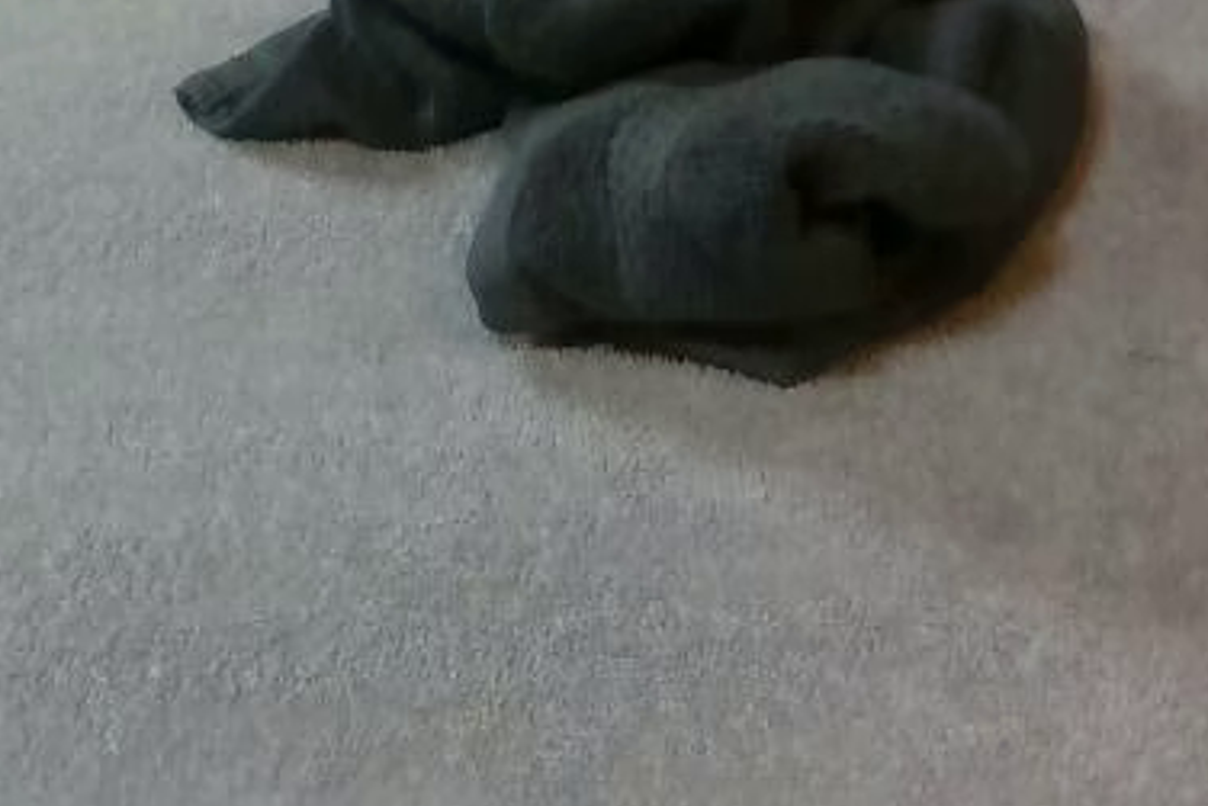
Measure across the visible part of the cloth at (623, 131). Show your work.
Physical size ≈ 24.0 cm
Edge pixels: (216, 131), (1081, 131)
Size in the image = 1081 - 216 = 865 px
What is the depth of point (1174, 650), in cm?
40.4
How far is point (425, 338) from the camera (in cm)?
50.9
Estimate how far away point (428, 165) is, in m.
0.56
